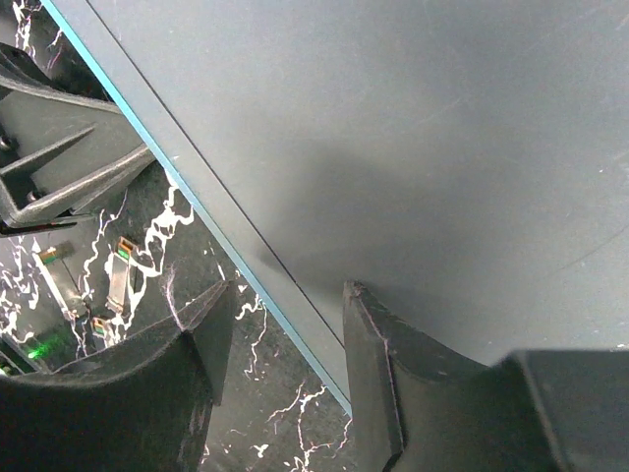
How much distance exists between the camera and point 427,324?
144mm

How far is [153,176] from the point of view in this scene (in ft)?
0.79

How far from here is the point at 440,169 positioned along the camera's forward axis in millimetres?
125

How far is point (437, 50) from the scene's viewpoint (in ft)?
0.38

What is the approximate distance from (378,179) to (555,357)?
0.343 ft

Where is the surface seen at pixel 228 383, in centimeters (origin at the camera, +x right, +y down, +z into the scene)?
(-5.6, 9.6, 27.5)

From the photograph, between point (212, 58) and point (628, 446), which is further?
point (212, 58)

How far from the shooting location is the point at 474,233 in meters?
0.13

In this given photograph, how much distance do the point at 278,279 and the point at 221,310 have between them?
4.5 cm

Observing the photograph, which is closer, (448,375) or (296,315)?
(448,375)

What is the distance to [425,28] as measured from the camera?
0.376 feet

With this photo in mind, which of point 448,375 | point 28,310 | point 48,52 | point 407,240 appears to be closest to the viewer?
point 448,375

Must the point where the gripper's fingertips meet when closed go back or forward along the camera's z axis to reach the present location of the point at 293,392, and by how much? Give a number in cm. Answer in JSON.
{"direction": "forward", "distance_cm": 10.2}

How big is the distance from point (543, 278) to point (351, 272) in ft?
0.20

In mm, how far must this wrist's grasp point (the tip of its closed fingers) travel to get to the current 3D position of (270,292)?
24

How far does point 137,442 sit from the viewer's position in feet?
0.21

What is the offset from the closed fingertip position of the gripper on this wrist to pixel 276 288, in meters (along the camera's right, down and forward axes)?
(-0.005, 0.002, 0.020)

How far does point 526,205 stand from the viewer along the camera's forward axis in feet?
0.39

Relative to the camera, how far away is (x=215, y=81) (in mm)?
149

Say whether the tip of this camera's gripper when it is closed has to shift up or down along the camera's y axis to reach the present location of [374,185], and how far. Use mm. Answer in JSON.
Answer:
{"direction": "up", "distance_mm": 35}

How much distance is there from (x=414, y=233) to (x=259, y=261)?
6.3 cm

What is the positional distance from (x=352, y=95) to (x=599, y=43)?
2.46 inches

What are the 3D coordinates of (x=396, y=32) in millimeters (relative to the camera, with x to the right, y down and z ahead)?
(23, -56, 118)

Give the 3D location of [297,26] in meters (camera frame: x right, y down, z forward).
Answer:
(-0.005, -0.064, 0.130)

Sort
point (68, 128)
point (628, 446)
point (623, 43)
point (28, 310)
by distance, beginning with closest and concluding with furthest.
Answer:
point (628, 446), point (623, 43), point (68, 128), point (28, 310)

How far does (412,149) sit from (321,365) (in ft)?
0.31

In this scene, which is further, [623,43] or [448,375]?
[623,43]
